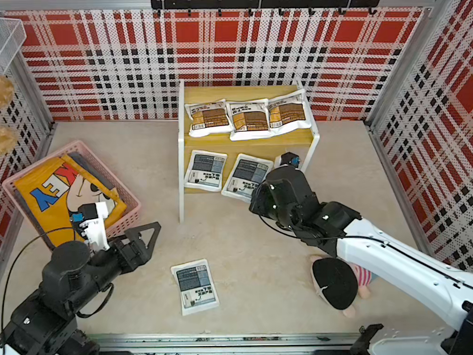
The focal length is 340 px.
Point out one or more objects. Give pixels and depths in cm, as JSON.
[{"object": "yellow printed cloth", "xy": [50, 193], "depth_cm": 95.3}, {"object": "pink plastic basket", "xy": [78, 150], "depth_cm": 108.9}, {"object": "small doll black hat", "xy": [337, 285], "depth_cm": 77.8}, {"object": "yellow two-tier shelf", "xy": [231, 133], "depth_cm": 73.0}]
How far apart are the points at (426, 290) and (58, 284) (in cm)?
50.2
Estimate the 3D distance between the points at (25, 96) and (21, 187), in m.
0.335
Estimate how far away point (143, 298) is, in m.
0.854
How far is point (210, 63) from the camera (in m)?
1.117
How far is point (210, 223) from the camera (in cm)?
97.4
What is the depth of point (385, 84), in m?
1.154
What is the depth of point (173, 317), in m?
0.826
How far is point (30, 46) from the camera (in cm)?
104.2
